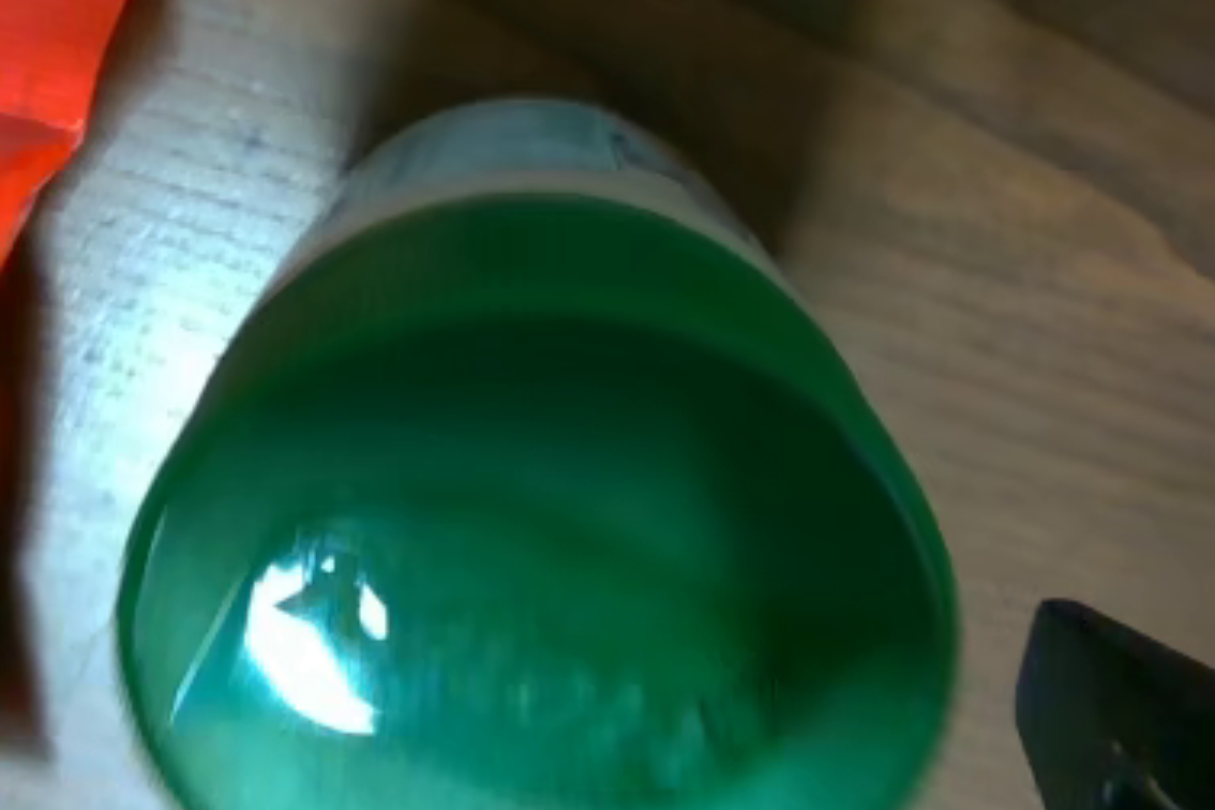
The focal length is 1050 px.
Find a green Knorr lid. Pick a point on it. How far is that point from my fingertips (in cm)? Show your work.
Where the fingertips would meet: at (464, 716), depth ≈ 9.5 cm
Green Knorr lid: at (535, 596), depth ≈ 7.5 cm
Ahead = object depth - fingertip depth = 7.5 - 9.5 = -2.0 cm
Right of the fingertips ≈ 0.5 cm
Down from the fingertips ≈ -1.6 cm
Straight-line distance = √(ahead² + right² + down²) = √((-2.0)² + 0.5² + (-1.6)²) = 2.6 cm
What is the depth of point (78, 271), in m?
0.161
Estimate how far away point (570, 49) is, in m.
0.146
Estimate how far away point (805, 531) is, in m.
0.075
